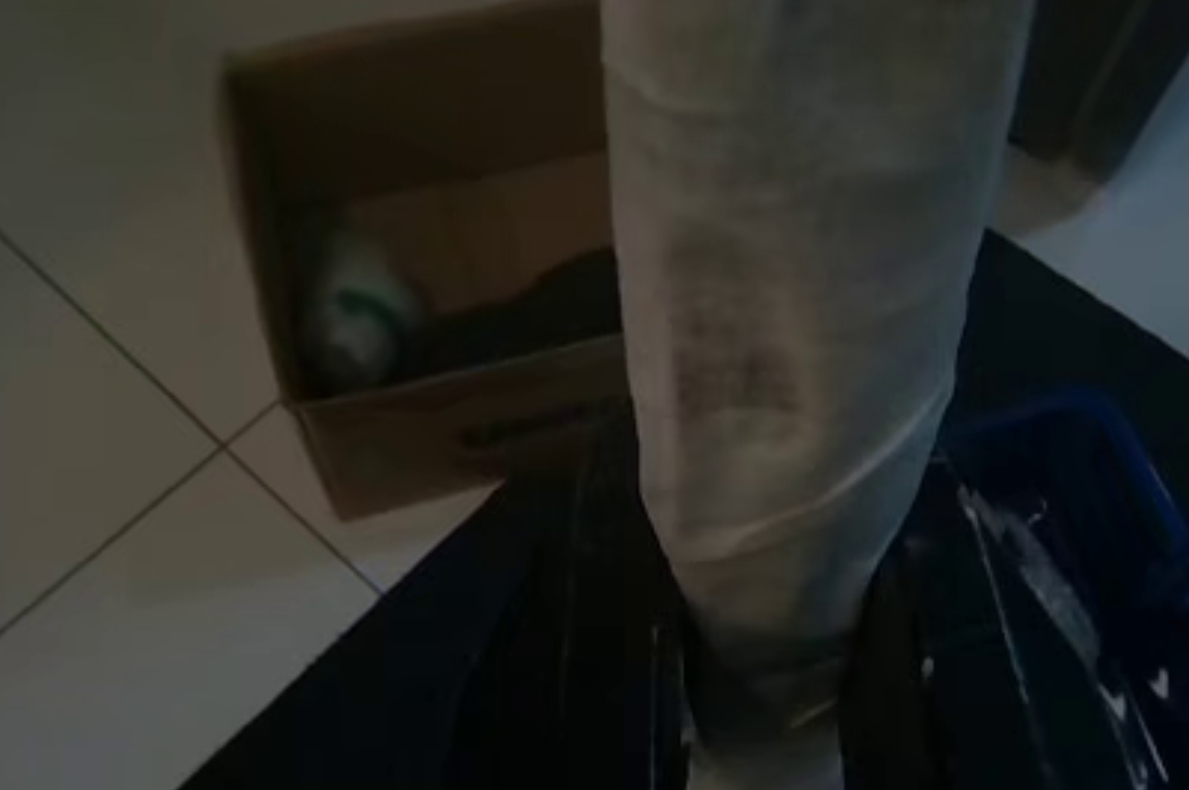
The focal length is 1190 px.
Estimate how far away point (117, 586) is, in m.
0.775
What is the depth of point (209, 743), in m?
0.727
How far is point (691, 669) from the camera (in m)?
0.079
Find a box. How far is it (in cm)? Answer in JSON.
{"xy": [456, 129], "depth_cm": 87.7}
